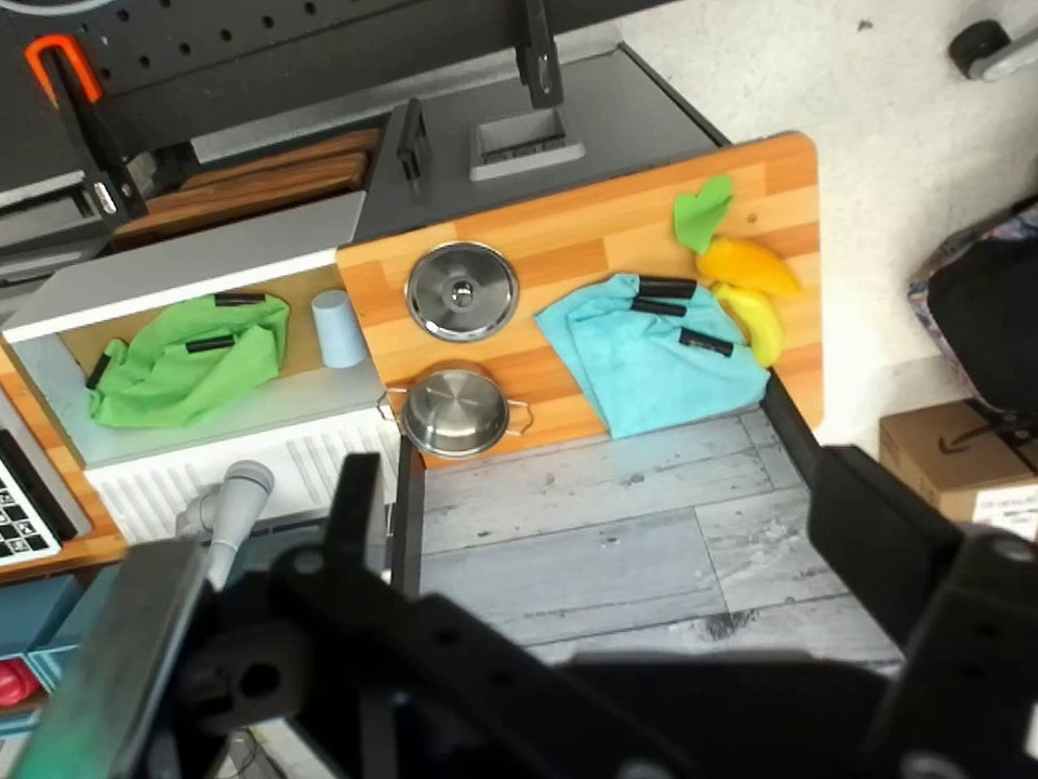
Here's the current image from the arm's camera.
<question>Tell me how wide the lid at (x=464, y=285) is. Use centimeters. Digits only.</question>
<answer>9.8</answer>
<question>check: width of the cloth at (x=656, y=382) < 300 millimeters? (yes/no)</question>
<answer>Yes.</answer>
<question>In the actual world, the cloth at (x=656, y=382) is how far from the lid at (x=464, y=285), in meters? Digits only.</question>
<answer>0.193</answer>
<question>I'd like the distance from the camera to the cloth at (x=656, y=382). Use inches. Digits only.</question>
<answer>28.0</answer>
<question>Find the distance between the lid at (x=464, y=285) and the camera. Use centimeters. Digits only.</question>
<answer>69.4</answer>
